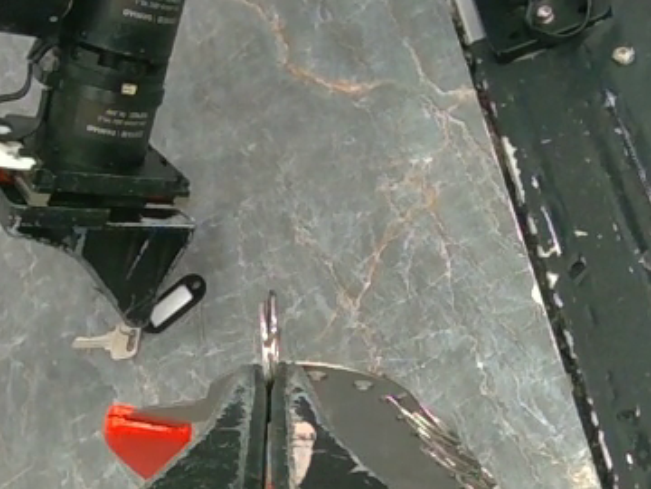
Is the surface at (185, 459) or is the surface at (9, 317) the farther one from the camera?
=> surface at (9, 317)
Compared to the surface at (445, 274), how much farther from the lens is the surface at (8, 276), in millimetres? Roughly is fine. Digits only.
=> 127
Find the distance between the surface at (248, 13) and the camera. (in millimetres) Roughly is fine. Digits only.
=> 591
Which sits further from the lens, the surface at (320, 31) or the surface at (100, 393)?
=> surface at (320, 31)
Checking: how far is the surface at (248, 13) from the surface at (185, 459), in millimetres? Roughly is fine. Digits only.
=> 534
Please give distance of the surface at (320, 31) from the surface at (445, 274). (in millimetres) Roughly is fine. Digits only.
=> 219
